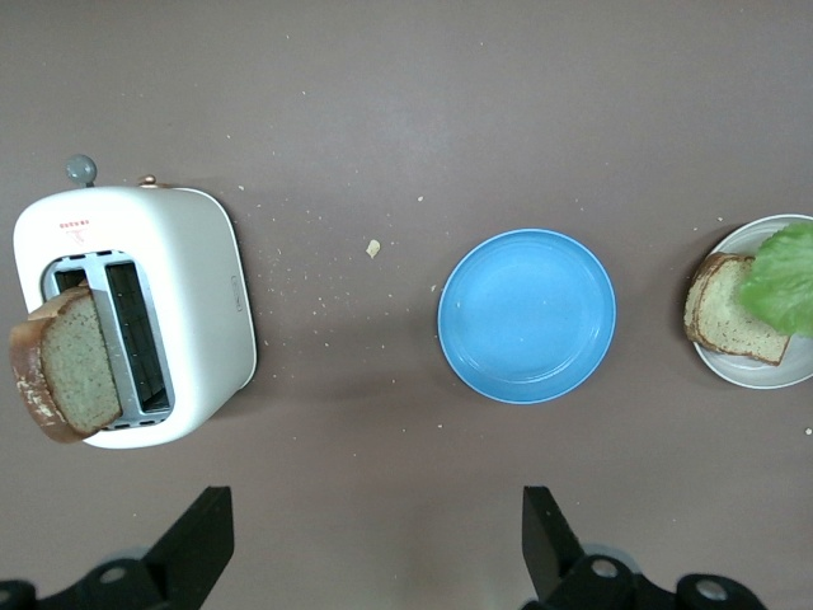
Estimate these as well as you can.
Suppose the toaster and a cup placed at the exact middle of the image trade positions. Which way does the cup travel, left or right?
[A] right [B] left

B

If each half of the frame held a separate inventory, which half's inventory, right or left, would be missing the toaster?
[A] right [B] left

A

